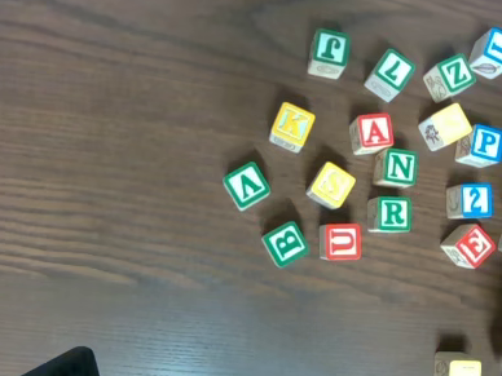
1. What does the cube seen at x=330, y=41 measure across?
The cube seen at x=330, y=41 is roughly 3cm across.
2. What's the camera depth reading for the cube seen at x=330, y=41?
The cube seen at x=330, y=41 lies at roughly 37cm from the camera.
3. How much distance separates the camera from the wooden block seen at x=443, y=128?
Relative to the camera, the wooden block seen at x=443, y=128 sits at a depth of 38cm.
